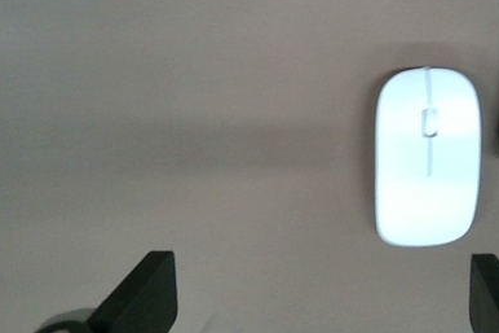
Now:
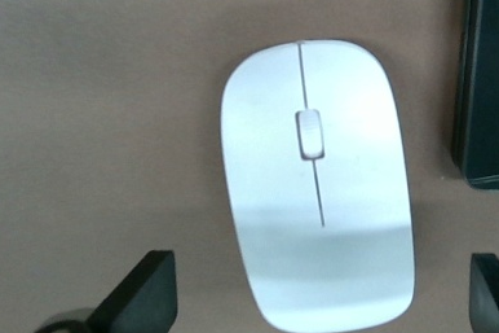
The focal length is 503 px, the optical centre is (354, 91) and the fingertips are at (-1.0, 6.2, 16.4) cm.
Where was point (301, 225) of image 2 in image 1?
[416, 173]
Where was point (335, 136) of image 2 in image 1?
[443, 125]
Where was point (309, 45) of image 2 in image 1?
[433, 71]
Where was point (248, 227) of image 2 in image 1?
[385, 169]
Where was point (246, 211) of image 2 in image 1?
[385, 160]
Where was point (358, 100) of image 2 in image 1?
[459, 106]
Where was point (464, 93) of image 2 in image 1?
out of view
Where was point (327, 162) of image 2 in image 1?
[437, 139]
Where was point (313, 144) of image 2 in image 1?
[431, 128]
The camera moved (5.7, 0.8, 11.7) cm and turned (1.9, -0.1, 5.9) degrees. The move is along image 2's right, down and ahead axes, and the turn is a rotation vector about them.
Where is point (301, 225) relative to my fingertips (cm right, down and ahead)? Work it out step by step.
In image 1: (416, 173)
Lens distortion: small
Without the rotation = (416, 173) rotated by (-1.9, 0.1, -5.9) degrees = (426, 183)
Disparity in x = 426 - 301 = 125 px
Pixels from centre = 426 - 354 = 72 px
Depth = (focal length × move right - pixels from centre × move ahead) / disparity = (503 × 5.7 - 72 × 11.7) / 125 = (2867.1 - 842.4) / 125 = 2024.7 / 125 = 16.2 cm
Right of the camera = (x - centre x) × depth / focal length = (301 - 354) × 16.2 / 503 = -1.7 cm
Down from the camera = (y - centre y) × depth / focal length = (225 - 91) × 16.2 / 503 = 4.3 cm
From the fingertips = (right, down, depth) - fingertips = (-1.7, 4.3, 16.2) - (-1.0, 6.2, 16.4) = (-0.7, -1.9, -0.2) cm
Between the fingers? no
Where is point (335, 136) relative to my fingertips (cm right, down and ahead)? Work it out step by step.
In image 1: (443, 125)
Lens distortion: small
Without the rotation = (443, 125) rotated by (-1.9, 0.1, -5.9) degrees = (448, 132)
Disparity in x = 448 - 335 = 113 px
Pixels from centre = 448 - 354 = 94 px
Depth = (focal length × move right - pixels from centre × move ahead) / disparity = (503 × 5.7 - 94 × 11.7) / 113 = (2867.1 - 1099.8) / 113 = 1767.3 / 113 = 15.6 cm
Right of the camera = (x - centre x) × depth / focal length = (335 - 354) × 15.6 / 503 = -0.6 cm
Down from the camera = (y - centre y) × depth / focal length = (136 - 91) × 15.6 / 503 = 1.4 cm
From the fingertips = (right, down, depth) - fingertips = (-0.6, 1.4, 15.6) - (-1.0, 6.2, 16.4) = (0.4, -4.8, -0.8) cm
Between the fingers? no
